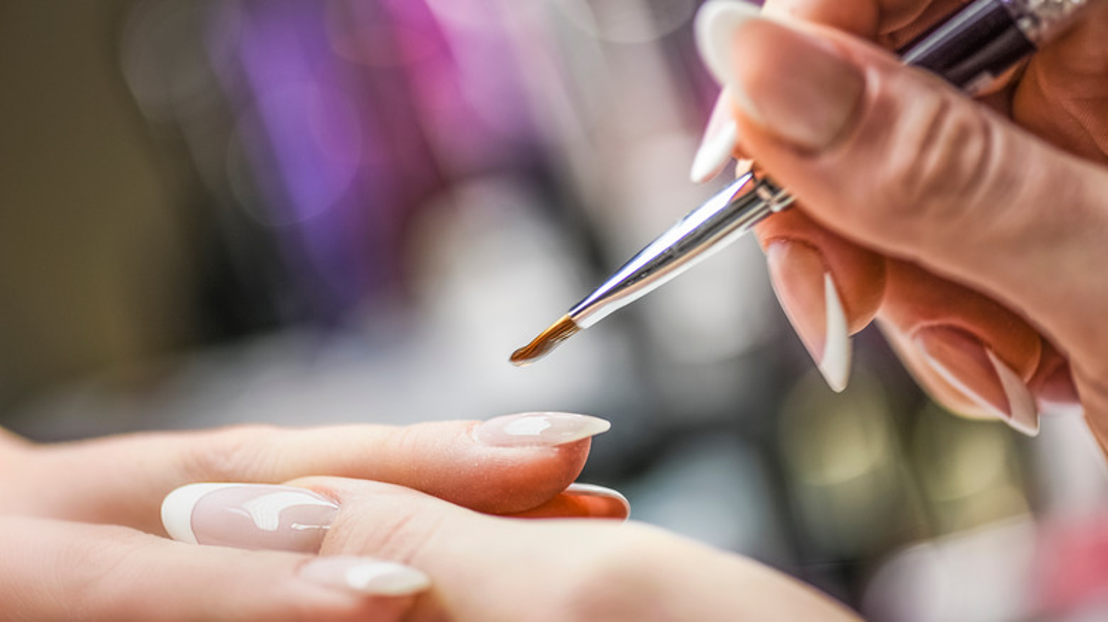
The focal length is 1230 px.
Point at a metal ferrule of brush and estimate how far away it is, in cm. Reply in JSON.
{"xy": [685, 246], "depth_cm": 13.3}
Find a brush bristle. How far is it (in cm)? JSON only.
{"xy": [546, 341], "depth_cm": 14.0}
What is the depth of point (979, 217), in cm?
11.8
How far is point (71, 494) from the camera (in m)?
0.166
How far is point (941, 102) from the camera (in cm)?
11.8
